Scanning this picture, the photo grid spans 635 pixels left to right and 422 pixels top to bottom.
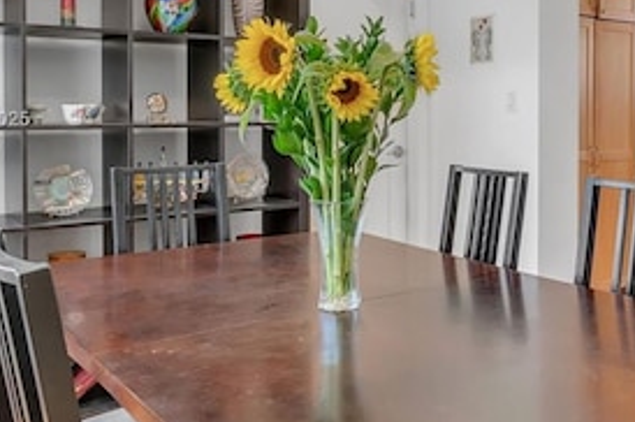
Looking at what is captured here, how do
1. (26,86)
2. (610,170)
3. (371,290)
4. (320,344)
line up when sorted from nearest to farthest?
(320,344) → (371,290) → (26,86) → (610,170)

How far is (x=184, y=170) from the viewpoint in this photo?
277 cm

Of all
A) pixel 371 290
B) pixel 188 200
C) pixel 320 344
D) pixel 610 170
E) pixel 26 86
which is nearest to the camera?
pixel 320 344

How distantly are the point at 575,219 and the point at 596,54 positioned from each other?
39.5 inches

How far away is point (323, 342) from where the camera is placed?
148 cm

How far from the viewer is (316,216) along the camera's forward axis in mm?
1690

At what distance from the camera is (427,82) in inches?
62.2

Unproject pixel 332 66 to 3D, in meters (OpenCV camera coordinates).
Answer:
(0.03, -0.29, 1.51)

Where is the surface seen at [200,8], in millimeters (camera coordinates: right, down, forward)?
(-550, -987, 3709)

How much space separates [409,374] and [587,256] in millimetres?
896

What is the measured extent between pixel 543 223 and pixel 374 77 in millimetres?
2525

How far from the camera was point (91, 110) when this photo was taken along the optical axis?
339 centimetres

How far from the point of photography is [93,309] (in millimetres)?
1837

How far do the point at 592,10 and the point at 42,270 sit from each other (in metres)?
3.80

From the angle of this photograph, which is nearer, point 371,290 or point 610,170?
point 371,290

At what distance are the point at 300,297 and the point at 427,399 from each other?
0.71 meters

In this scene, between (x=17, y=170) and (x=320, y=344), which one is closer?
(x=320, y=344)

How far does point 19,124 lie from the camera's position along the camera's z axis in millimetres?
3182

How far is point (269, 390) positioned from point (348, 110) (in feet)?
1.86

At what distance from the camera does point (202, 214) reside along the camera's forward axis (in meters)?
3.35

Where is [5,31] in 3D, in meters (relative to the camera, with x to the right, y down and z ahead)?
(-1.23, -0.74, 3.28)

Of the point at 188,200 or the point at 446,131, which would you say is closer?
the point at 188,200

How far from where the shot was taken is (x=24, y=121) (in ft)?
10.5
